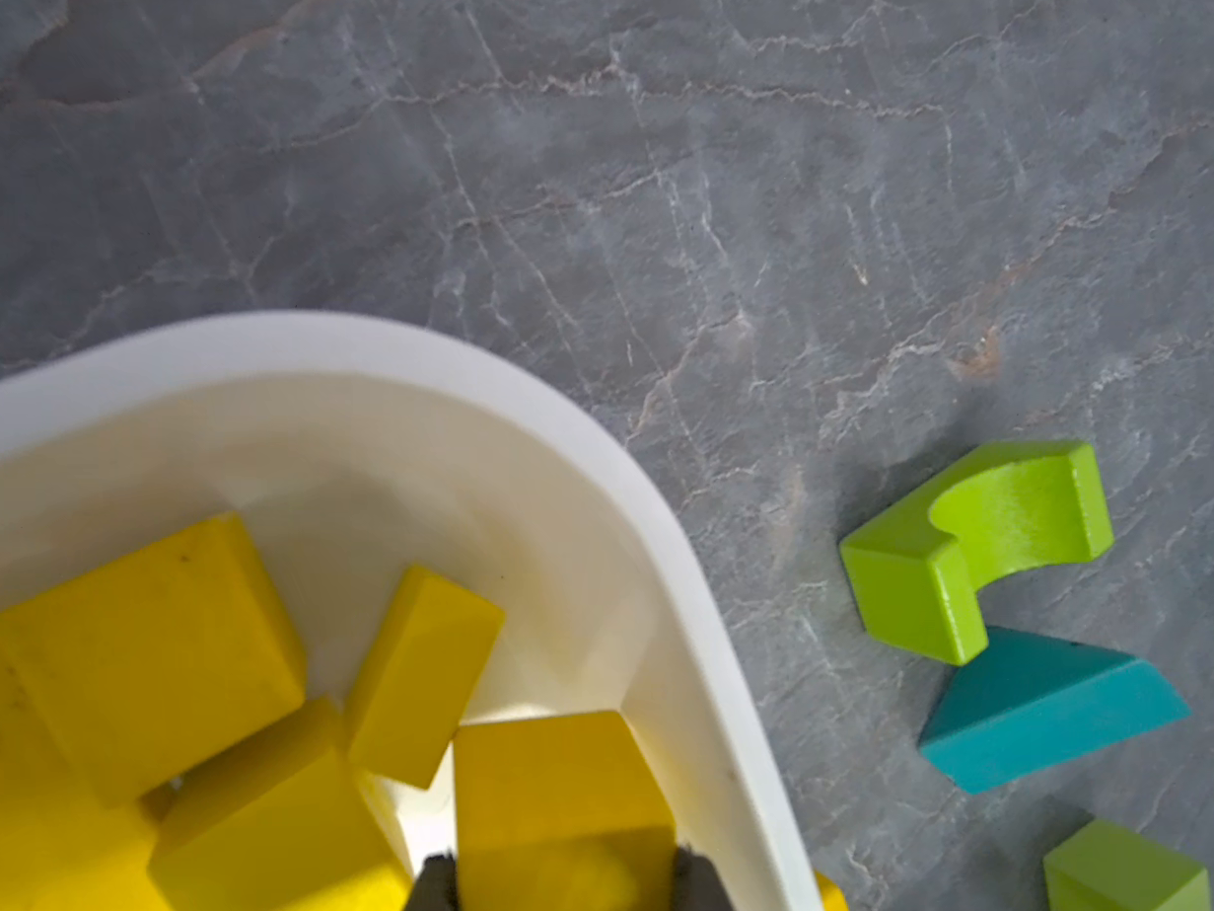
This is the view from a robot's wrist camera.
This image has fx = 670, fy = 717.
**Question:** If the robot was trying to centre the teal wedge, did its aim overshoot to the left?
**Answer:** Yes

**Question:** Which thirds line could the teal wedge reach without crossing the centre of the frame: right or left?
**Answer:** Right

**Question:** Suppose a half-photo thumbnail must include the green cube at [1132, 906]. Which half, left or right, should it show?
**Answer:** Right

